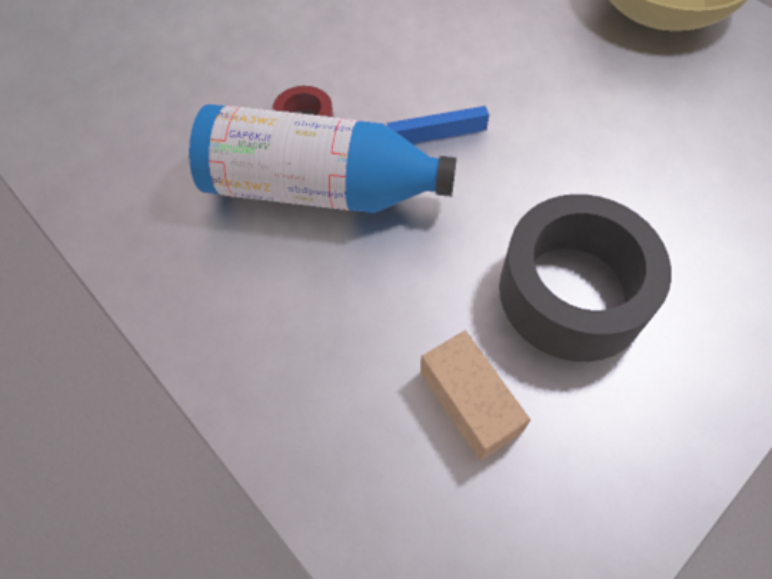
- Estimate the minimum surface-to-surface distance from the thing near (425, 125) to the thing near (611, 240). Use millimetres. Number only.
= 113
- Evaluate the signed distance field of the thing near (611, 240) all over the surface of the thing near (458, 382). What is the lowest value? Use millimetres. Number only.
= 40
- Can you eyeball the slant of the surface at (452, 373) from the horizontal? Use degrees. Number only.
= 0
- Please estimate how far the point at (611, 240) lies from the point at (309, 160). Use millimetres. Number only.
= 225
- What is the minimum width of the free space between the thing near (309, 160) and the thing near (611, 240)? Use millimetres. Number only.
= 56
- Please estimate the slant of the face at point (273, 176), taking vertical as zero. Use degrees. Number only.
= 26
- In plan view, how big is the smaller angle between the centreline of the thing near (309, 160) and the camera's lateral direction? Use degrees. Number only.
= 9
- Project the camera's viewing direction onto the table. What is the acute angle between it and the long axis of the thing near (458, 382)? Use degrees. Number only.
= 28
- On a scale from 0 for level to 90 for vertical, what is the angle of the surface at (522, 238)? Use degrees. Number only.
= 0
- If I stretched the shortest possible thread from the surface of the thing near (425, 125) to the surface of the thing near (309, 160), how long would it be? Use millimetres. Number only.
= 19
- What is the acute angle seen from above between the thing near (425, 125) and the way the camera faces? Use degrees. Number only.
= 80
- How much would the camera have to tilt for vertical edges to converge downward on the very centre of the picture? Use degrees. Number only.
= 28
